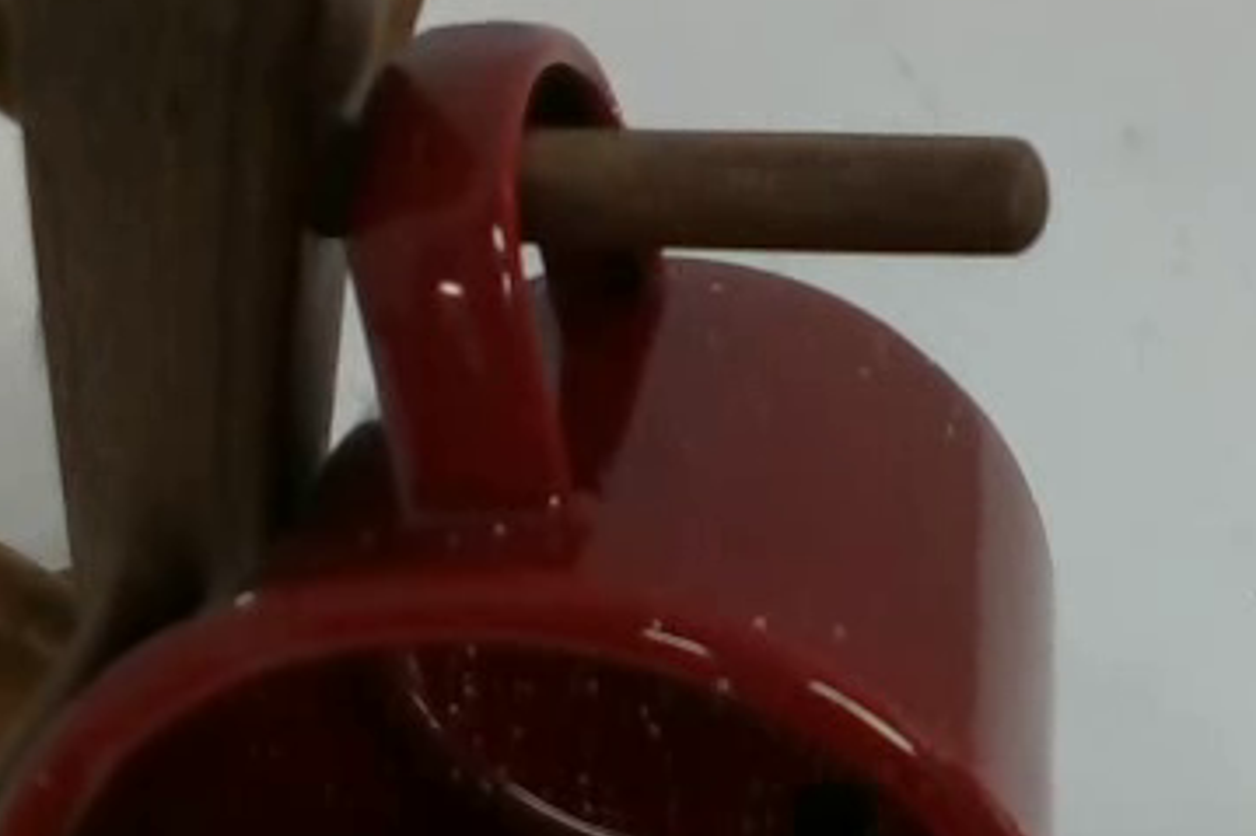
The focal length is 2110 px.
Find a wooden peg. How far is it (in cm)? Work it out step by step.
Position in the image: (792, 194)
Endpoints: (522, 188), (1047, 196)
Span in pixels = √((1047 − 522)² + (196 − 188)²) = 525 px
True span ≈ 4.3 cm
Depth = focal length × true span ÷ span in pixels = 2110 × 4.3 ÷ 525 = 17.3 cm
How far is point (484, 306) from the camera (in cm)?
17.0
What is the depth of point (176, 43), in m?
0.154
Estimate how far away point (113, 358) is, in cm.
18.8
